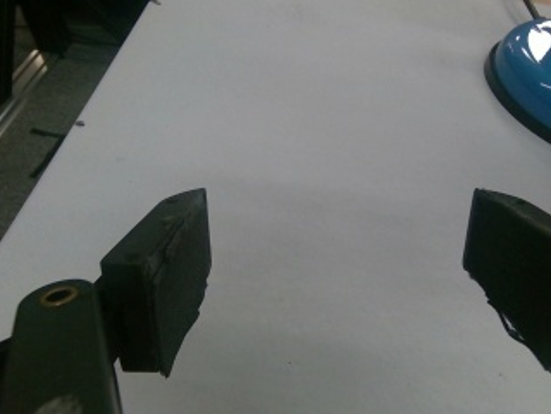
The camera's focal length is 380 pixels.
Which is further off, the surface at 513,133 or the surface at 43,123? The surface at 43,123.
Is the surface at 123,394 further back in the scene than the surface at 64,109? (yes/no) No.
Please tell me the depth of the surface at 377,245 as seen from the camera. 16.2 cm.
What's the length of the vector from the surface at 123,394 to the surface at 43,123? 129.0 cm.
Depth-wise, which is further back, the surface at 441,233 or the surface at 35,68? The surface at 35,68.
